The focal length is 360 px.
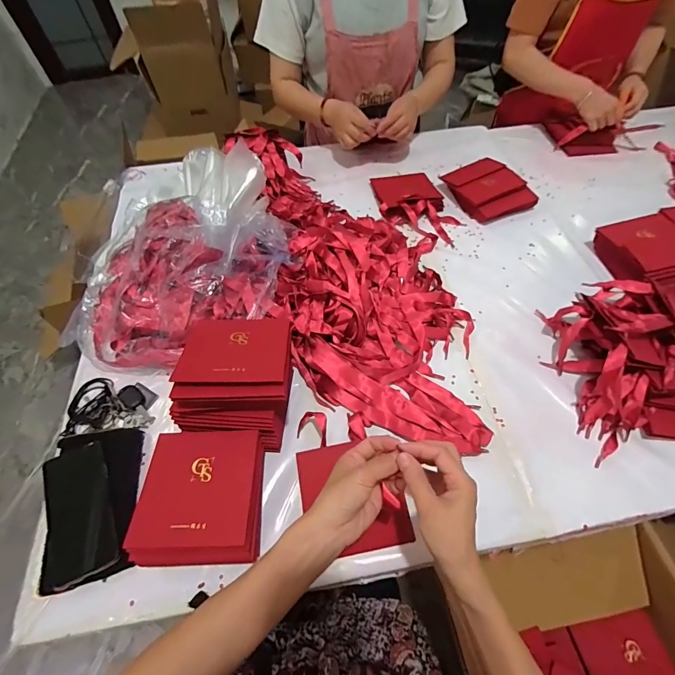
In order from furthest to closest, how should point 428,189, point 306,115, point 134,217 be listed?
point 306,115 → point 428,189 → point 134,217

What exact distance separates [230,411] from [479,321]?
1.497ft

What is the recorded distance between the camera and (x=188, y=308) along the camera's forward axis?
0.584m

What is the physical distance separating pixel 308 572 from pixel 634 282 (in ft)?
2.225

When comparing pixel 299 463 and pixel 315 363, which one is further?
pixel 315 363

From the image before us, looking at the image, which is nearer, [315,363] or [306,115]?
[315,363]

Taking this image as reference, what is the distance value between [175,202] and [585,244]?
0.820 metres

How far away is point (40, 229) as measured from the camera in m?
1.912

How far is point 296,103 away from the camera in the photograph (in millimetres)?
966

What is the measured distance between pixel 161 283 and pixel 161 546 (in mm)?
390

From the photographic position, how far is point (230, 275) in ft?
1.944

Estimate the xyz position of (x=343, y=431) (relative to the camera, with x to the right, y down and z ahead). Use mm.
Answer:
(10, 144, 553)

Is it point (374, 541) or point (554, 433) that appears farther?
point (554, 433)

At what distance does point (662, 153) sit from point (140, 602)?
4.666ft

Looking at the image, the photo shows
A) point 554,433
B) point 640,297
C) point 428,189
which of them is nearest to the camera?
point 554,433

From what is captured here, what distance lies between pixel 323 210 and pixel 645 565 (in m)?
0.927

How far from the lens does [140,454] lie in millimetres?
538

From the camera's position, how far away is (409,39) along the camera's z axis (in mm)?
824

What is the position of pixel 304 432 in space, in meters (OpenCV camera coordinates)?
(-0.051, 0.147, 0.559)

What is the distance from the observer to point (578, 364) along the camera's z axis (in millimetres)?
578

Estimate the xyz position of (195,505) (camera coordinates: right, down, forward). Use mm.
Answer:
(-174, 206, 442)

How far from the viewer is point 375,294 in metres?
0.639

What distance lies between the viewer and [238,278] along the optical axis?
60.1 cm
